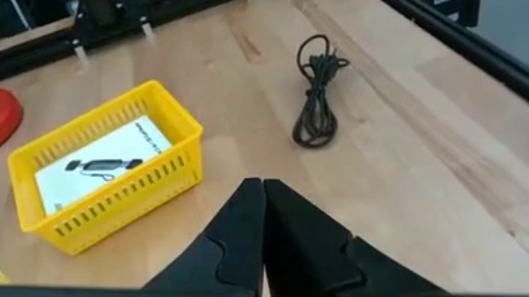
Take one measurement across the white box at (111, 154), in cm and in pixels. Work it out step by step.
Physical size ≈ 11.4 cm
Edge pixels: (41, 194), (158, 129)
Size in the image = √((158 − 41)² + (194 − 129)²) = 134 px
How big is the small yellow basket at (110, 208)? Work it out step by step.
Physical size ≈ 15.3 cm
Edge pixels: (18, 216), (196, 122)
Size in the image = √((196 − 18)² + (216 − 122)²) = 201 px
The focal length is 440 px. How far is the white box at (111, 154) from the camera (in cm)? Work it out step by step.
Depth = focal length × physical size / size in the image = 440 × 11.4 / 134 = 37.4 cm
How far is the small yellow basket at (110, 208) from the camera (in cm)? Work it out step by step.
Depth = focal length × physical size / size in the image = 440 × 15.3 / 201 = 33.5 cm
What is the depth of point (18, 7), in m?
0.948
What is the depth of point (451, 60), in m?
0.425
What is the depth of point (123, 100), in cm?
42.2
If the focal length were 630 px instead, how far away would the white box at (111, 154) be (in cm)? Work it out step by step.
Depth = focal length × physical size / size in the image = 630 × 11.4 / 134 = 53.6 cm
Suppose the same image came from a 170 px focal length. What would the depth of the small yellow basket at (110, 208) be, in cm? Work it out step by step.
Depth = focal length × physical size / size in the image = 170 × 15.3 / 201 = 12.9 cm
